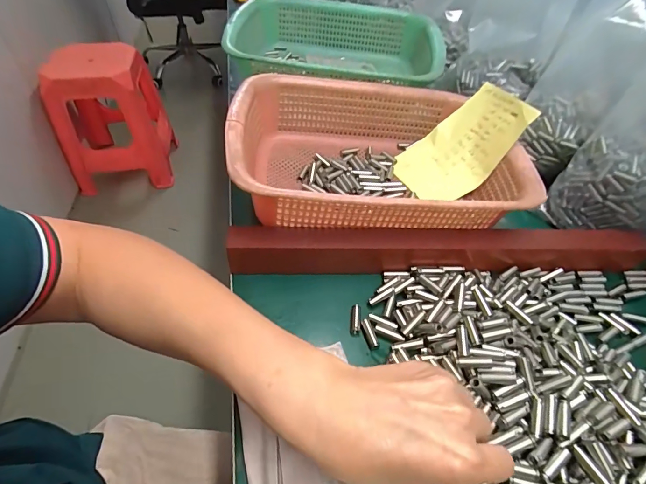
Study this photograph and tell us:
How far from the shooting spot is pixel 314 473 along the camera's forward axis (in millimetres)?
229

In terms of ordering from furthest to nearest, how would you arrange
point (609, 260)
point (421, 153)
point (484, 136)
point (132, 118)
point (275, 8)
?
point (132, 118), point (275, 8), point (421, 153), point (484, 136), point (609, 260)

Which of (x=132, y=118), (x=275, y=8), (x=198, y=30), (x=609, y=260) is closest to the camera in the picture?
(x=609, y=260)

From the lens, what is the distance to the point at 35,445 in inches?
13.17

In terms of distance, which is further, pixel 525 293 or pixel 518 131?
pixel 518 131

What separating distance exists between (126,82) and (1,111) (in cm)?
43.5

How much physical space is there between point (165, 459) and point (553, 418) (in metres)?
0.359

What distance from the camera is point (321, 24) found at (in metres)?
0.616

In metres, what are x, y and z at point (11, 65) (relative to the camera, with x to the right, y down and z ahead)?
(-0.997, -0.564, 1.177)

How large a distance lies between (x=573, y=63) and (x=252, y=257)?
1.380 ft

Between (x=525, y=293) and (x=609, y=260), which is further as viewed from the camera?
(x=609, y=260)

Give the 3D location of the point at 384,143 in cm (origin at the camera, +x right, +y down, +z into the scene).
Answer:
(8.1, -13.0, 48.7)

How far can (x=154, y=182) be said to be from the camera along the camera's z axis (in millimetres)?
1540

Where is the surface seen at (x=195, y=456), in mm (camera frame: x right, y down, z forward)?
(-135, 229, 391)

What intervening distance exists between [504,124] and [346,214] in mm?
221

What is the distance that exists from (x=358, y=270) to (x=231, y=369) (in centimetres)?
17.1

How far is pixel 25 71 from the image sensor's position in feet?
3.916

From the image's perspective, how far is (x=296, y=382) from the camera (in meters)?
0.195

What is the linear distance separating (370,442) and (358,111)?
391 millimetres

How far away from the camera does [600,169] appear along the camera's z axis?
1.175 feet

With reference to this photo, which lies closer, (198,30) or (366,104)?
(366,104)

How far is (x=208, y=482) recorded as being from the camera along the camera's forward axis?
37.5cm

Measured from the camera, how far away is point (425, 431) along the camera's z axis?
0.601 feet
